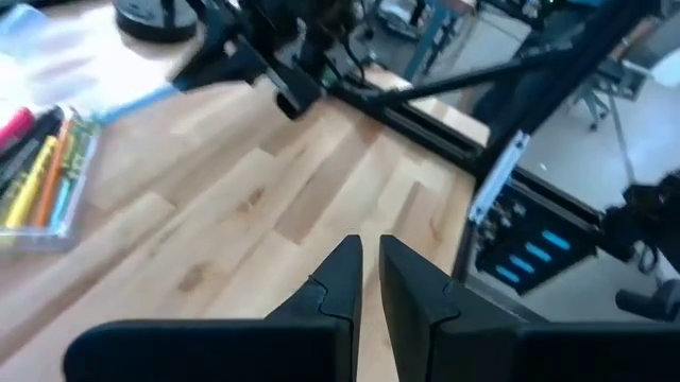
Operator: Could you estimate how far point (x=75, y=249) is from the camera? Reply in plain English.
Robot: From the look of it, point (x=75, y=249) is 32.6 centimeters from the camera.
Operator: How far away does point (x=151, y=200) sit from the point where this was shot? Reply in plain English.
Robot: Relative to the camera, point (x=151, y=200) sits at a depth of 38.5 centimeters.
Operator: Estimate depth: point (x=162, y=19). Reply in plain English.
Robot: Point (x=162, y=19) has a depth from the camera of 55.8 centimeters.
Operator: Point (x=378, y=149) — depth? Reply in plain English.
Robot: The depth of point (x=378, y=149) is 57.2 centimeters.
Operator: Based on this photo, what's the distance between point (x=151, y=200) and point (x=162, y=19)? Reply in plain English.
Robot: In the real scene, point (x=151, y=200) and point (x=162, y=19) are separated by 35.0 centimeters, point to point.
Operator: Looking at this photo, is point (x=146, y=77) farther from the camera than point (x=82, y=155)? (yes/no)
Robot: yes
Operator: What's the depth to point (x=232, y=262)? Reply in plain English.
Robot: Point (x=232, y=262) has a depth from the camera of 36.8 centimeters.
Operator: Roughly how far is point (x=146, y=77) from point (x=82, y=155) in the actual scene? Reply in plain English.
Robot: As the crow flies, point (x=146, y=77) to point (x=82, y=155) is 17.0 centimeters.
